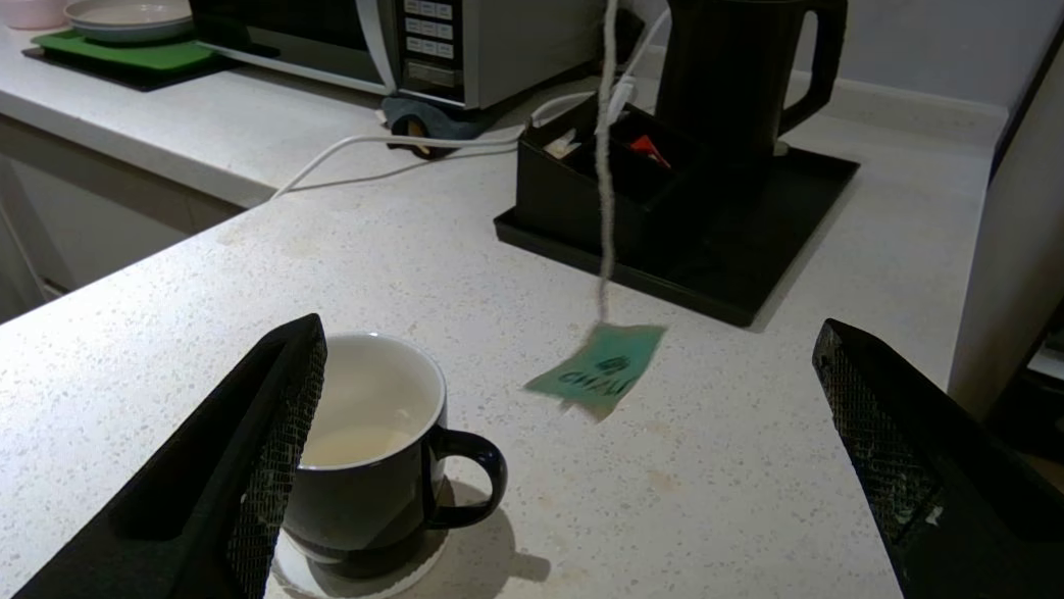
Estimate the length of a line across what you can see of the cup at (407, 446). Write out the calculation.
Actual size ≈ 11.1 cm
Opposite edges: (376, 574), (429, 357)
Size in the image = √((429 − 376)² + (574 − 357)²) = 223 px
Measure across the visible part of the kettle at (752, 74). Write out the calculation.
Actual size ≈ 17.2 cm
Opposite edges: (664, 66), (833, 83)
Size in the image = √((833 − 664)² + (83 − 66)²) = 170 px
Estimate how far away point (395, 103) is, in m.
0.75
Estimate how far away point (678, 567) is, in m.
0.35
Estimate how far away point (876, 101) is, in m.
0.87
